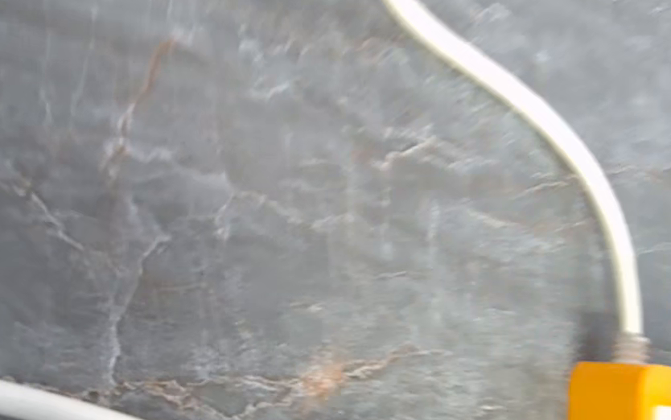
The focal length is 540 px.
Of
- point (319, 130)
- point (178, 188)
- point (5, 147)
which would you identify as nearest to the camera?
point (5, 147)

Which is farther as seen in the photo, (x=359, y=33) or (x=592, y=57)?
(x=592, y=57)

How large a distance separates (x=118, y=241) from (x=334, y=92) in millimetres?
85

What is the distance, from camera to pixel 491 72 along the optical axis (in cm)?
22.2

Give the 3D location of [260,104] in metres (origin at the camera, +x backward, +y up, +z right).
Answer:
(-0.171, 0.029, -0.023)

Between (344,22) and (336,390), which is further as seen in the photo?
(344,22)

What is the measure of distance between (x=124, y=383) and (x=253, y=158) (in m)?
0.07

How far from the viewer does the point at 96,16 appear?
5.94 inches

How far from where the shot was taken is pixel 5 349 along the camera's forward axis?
12.2 cm

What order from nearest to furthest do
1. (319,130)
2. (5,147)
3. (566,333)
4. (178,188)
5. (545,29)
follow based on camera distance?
(5,147) → (178,188) → (319,130) → (566,333) → (545,29)

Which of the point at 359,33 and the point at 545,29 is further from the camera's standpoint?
the point at 545,29

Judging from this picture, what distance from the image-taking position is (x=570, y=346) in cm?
22.6

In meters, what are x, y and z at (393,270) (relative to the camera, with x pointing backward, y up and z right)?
(-0.185, -0.020, 0.020)

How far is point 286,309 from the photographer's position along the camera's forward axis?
0.529ft

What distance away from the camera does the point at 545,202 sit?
23.4cm

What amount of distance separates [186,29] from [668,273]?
0.812ft

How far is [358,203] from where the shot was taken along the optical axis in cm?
18.3

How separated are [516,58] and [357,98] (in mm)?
86

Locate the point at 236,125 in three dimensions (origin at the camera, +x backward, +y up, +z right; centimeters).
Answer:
(-16.6, 2.2, -2.9)

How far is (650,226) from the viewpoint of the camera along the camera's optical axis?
0.27 m

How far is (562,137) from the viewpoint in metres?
0.24

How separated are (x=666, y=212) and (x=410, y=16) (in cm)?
17.1

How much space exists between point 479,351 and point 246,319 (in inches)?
3.67
